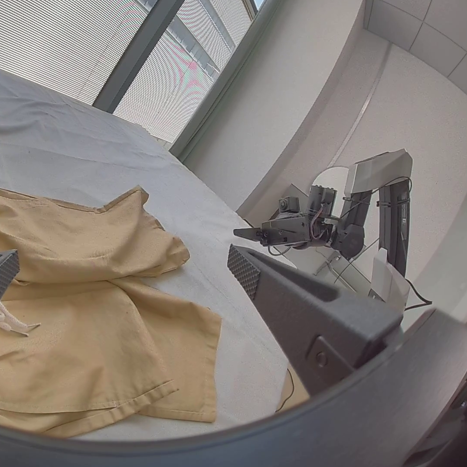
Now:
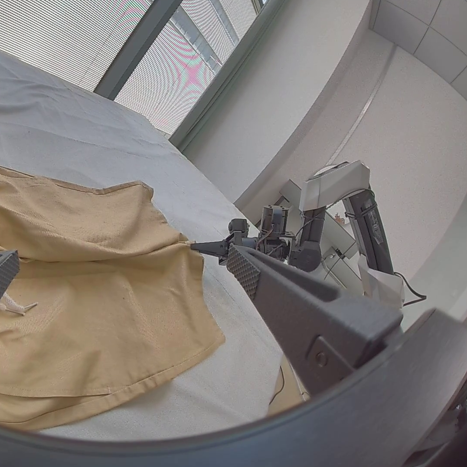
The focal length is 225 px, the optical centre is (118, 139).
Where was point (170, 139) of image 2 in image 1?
[171, 150]
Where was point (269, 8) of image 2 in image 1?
[264, 14]
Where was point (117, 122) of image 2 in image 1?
[117, 136]
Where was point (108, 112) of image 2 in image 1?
[107, 126]
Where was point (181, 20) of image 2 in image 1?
[177, 29]
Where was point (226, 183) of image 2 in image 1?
[228, 191]
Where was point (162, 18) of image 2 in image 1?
[159, 28]
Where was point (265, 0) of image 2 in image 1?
[259, 6]
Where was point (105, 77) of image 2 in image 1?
[104, 90]
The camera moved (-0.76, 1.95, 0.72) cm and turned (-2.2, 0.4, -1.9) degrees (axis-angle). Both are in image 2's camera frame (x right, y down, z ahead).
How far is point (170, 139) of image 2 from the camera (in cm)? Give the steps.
Same point in image 1: (171, 150)
Lens distortion: small
With the camera's turn undone = (171, 150) rotated by (2.2, -0.4, 1.9) degrees = (169, 143)
Disparity in y = 143 - 139 = 4 px, too small to triangulate
Depth ≈ 228.0 cm
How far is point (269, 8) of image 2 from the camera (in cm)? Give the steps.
Same point in image 1: (264, 14)
Lens distortion: too large to triangulate
Depth ≈ 182.9 cm
